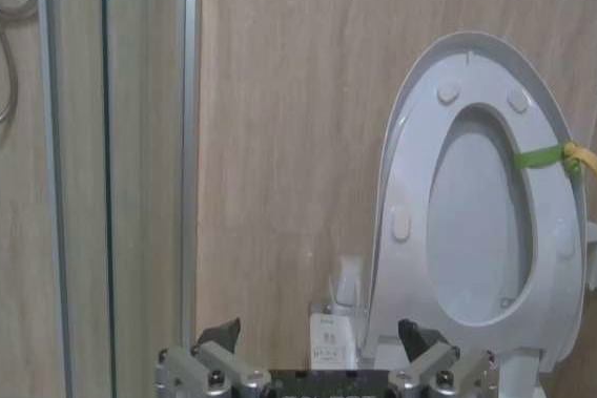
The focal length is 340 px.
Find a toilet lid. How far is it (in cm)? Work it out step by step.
Position in the image: (479, 260)
Endpoints: (378, 189), (584, 209)
Size in pixels = sqrt((584 - 378)^2 + (209 - 189)^2) = 207 px
Real size ≈ 36.9 cm
Distance from the camera = focal length * real size / size in pixels = 340 * 36.9 / 207 = 60.6 cm
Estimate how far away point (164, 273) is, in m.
0.842
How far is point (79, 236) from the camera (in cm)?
51.1
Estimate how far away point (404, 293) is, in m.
0.585
